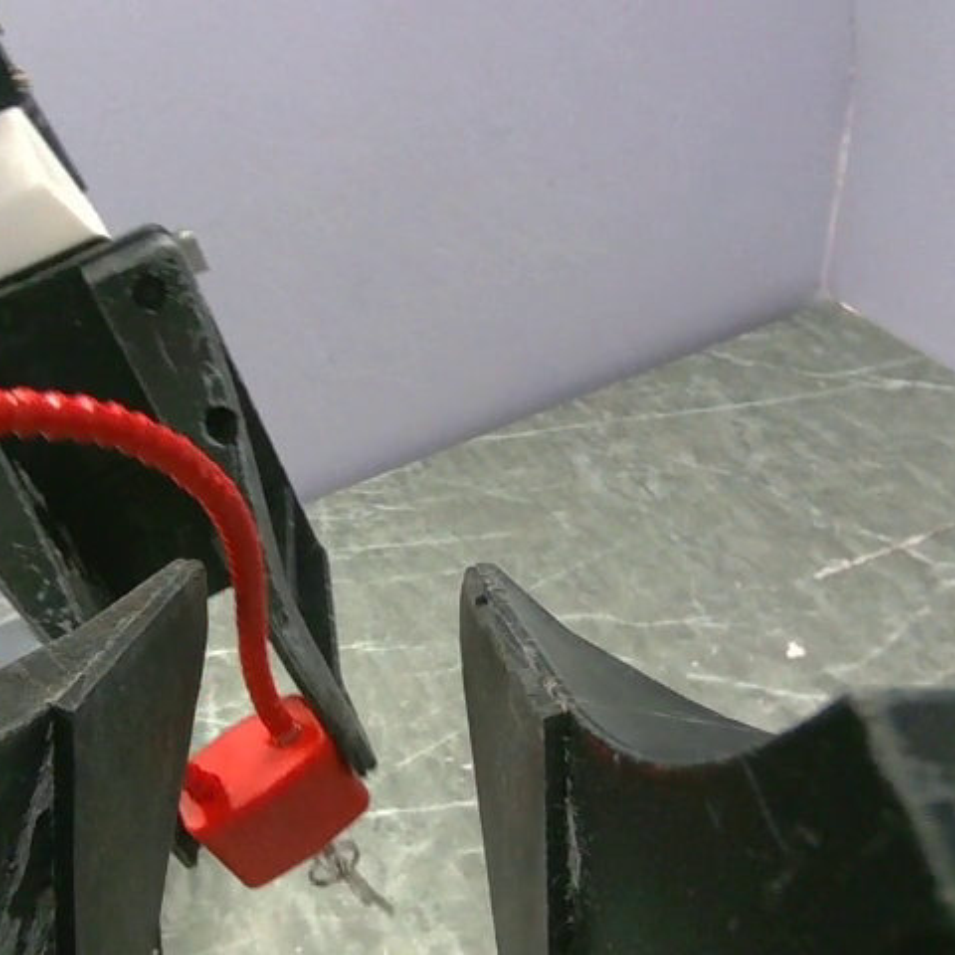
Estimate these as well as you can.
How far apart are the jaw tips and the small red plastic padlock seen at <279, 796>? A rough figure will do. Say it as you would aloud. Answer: Fifty-four millimetres
